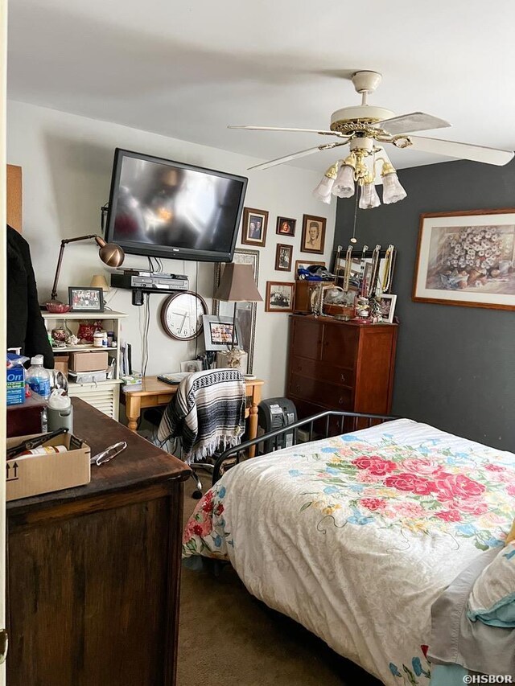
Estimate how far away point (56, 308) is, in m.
3.127
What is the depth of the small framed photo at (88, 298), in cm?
327.7
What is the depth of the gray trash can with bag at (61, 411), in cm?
134.1
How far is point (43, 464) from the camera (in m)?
1.131
